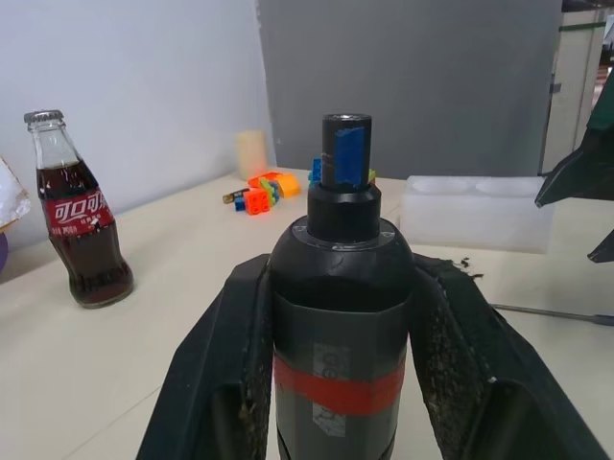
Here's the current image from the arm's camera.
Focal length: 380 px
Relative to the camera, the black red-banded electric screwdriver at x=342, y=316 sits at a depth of 75 mm.
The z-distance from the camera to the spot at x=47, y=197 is 336 mm.
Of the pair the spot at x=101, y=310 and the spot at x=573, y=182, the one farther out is the spot at x=101, y=310.
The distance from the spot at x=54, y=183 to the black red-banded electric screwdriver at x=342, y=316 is 355 mm.
